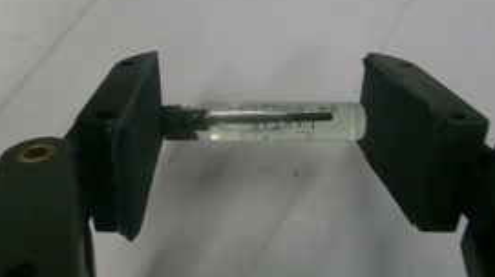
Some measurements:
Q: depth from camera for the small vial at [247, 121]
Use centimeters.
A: 9.1 centimeters
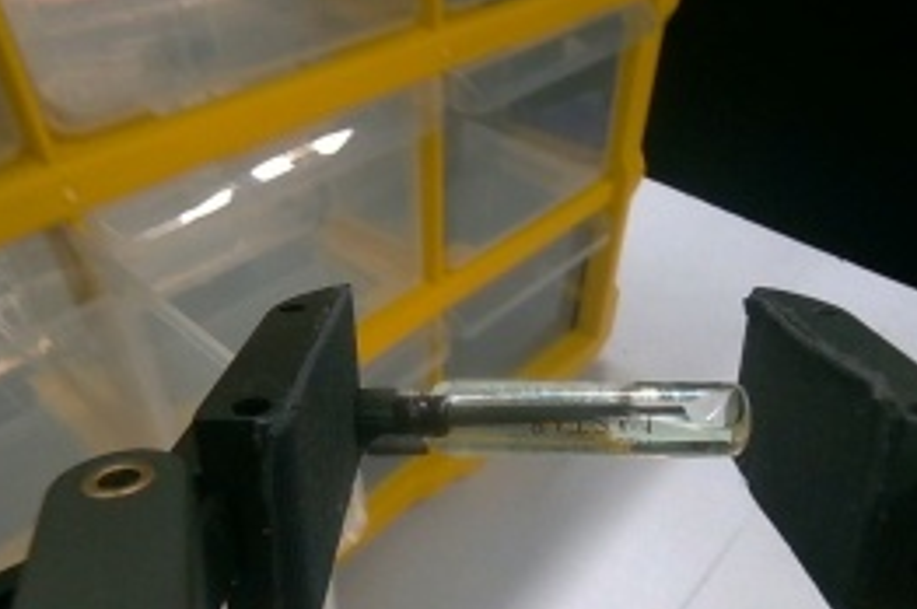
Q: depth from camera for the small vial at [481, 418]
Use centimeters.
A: 9.2 centimeters
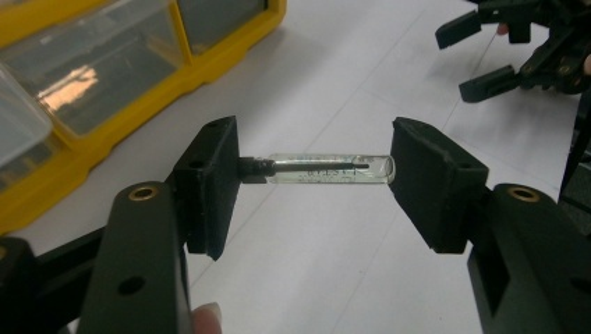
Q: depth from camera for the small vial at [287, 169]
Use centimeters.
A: 9.2 centimeters
